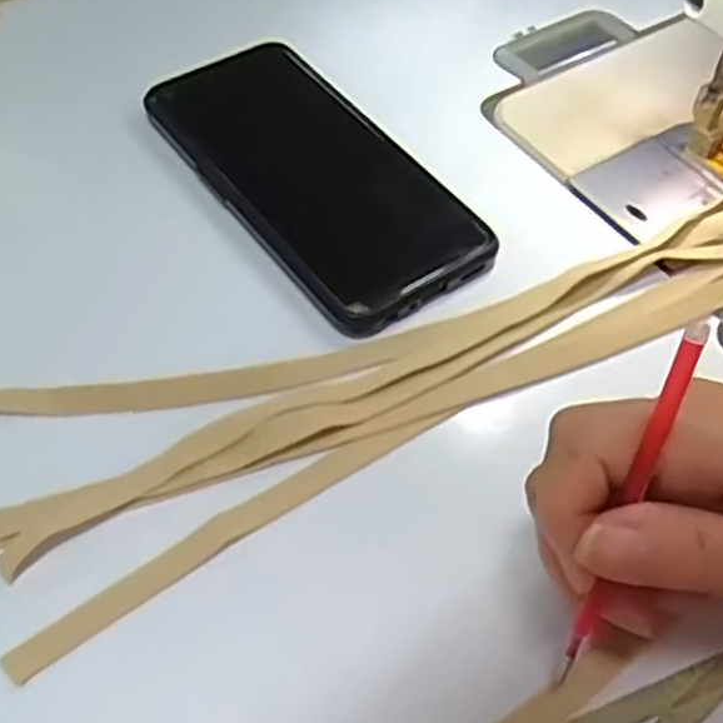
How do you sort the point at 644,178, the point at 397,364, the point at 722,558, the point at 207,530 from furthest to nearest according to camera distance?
the point at 644,178 > the point at 397,364 > the point at 207,530 > the point at 722,558

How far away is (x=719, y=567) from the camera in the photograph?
203 millimetres

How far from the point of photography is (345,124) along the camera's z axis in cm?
37.9

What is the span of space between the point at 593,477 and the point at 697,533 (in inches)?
1.09

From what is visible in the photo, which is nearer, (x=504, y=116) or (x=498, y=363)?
(x=498, y=363)

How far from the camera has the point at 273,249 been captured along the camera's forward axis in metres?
0.332

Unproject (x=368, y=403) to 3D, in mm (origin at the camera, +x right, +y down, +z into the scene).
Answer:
(2, 15, 295)

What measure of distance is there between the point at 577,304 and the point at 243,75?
18.9 centimetres

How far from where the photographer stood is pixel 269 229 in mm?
334

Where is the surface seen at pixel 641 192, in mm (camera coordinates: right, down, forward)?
(123, -74, 372)

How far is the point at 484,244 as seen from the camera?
33.0 cm

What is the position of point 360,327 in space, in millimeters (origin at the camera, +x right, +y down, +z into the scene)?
(0, -13, 314)

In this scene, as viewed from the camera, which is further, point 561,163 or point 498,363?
point 561,163

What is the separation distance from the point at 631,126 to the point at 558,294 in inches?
4.84

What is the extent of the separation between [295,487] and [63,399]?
0.284 ft

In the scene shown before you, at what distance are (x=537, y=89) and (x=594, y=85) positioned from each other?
0.029 metres

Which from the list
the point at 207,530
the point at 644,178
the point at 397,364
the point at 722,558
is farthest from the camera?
the point at 644,178

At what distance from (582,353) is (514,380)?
0.030 metres

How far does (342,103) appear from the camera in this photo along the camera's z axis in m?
0.384

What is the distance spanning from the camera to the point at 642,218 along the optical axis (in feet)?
1.186

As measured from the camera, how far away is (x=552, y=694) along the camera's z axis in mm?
242

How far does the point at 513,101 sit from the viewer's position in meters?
0.399

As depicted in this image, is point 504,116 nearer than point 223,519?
No
